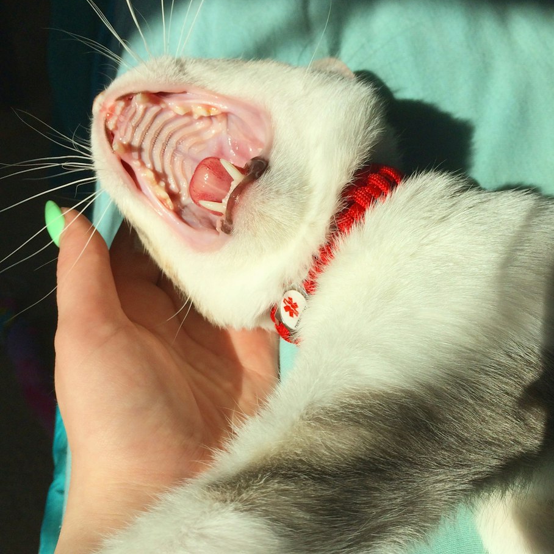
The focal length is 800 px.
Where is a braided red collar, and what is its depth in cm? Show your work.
Position in the image: (344, 221)
Edges: (278, 332), (383, 166)
Apparent span = √((383 − 278)² + (332 − 166)²) = 196 px
Physical span ≈ 6.2 cm
Depth = focal length × physical span / apparent span = 800 × 6.2 / 196 = 25.3 cm
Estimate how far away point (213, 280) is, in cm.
26.2
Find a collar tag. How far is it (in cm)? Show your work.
Position in the image: (291, 308)
Edges: (286, 326), (298, 289)
Apparent span = √((298 − 286)² + (326 − 289)²) = 39 px
Physical span ≈ 1.2 cm
Depth = focal length × physical span / apparent span = 800 × 1.2 / 39 = 24.6 cm
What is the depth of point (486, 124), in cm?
29.2
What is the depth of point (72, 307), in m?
0.262
